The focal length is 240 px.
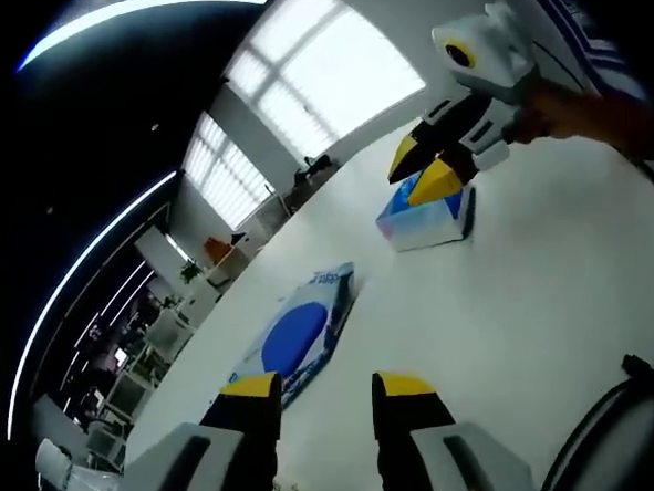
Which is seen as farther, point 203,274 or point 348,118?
point 203,274

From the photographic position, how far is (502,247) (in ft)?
0.578

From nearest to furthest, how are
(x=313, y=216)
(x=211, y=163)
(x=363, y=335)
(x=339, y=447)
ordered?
(x=339, y=447)
(x=363, y=335)
(x=313, y=216)
(x=211, y=163)

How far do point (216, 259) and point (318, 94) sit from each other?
2746 mm

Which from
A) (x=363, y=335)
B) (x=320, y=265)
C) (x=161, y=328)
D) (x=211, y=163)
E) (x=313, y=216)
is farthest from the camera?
(x=211, y=163)

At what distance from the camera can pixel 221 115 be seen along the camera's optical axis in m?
3.085

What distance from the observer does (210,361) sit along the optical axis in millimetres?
436

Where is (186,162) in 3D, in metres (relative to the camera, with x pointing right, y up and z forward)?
(-3.081, 1.899, 4.275)

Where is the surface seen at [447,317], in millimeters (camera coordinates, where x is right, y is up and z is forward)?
(99, -58, 168)

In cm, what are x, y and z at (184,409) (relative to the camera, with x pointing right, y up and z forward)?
(-30.6, -33.4, 33.2)

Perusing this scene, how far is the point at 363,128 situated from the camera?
2.371m

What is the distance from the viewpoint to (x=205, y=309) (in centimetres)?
278.2

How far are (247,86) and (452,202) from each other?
3467 mm

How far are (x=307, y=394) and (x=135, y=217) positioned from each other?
5.558 meters

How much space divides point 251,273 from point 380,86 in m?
2.251

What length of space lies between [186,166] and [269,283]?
5197mm

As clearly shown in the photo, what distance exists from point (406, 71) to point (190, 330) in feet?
11.737

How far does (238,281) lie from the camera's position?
89.5 cm

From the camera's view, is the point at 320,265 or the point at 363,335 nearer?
the point at 363,335

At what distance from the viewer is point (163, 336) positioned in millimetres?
2001

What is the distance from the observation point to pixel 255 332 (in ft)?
1.314

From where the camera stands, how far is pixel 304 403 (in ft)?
0.626

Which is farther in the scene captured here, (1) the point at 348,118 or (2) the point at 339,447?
(1) the point at 348,118
